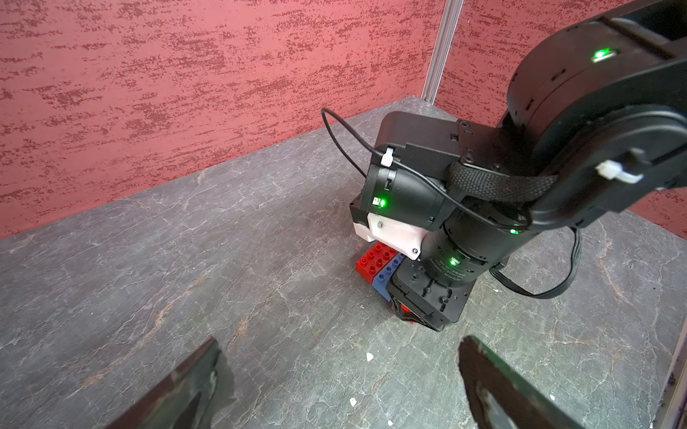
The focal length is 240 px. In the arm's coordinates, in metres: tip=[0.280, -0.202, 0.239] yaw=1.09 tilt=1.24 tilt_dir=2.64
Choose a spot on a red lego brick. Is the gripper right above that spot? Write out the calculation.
Red lego brick: pixel (370, 264)
Where the gripper would land: (333, 420)
Offset right in the picture ≈ 0.049 m
Offset up in the picture ≈ 0.160 m
Picture right, in the arm's axes = (cos(yaw), sin(yaw)) = (cos(1.09), sin(1.09)) = (0.462, 0.887)
Picture up, in the arm's axes = (-sin(yaw), cos(yaw)) = (-0.887, 0.462)
Move = offset right × picture right + offset up × picture up = 0.049 × (0.462, 0.887) + 0.160 × (-0.887, 0.462) = (-0.119, 0.117) m
New position = tip + move = (0.280, -0.202) + (-0.119, 0.117) = (0.161, -0.085) m
Distance to move = √((-0.119)² + 0.117²) = 0.167 m
Lined up (within 0.02 m)? 0.167 ≥ 0.02, so no
